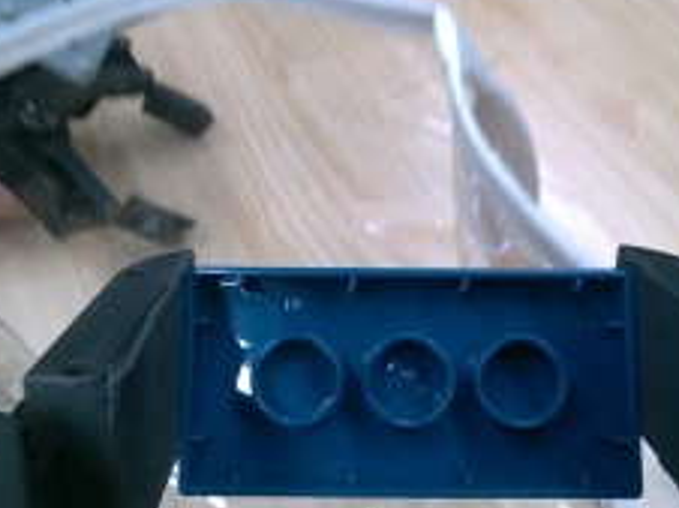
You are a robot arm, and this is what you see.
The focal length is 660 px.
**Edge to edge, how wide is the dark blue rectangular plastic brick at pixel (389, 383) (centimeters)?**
3.0 cm.

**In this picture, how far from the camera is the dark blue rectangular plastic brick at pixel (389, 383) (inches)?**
3.6 in.

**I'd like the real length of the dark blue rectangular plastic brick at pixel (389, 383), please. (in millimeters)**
61 mm.

